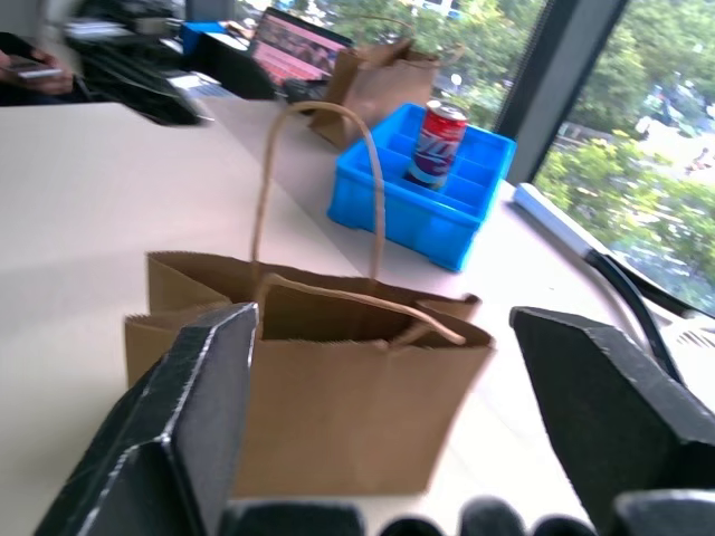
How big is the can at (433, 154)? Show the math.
Real size ≈ 10.0 cm
Edge pixels: (425, 185), (449, 104)
Size in the image = √((449 - 425)² + (185 - 104)²) = 84 px
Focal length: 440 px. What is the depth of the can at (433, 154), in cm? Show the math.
Depth = focal length × real size / size in the image = 440 × 10.0 / 84 = 52.4 cm
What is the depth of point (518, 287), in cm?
50.9
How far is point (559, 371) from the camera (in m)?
0.085
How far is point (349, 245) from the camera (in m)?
0.504
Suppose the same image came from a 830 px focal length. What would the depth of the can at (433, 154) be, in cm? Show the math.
Depth = focal length × real size / size in the image = 830 × 10.0 / 84 = 98.8 cm
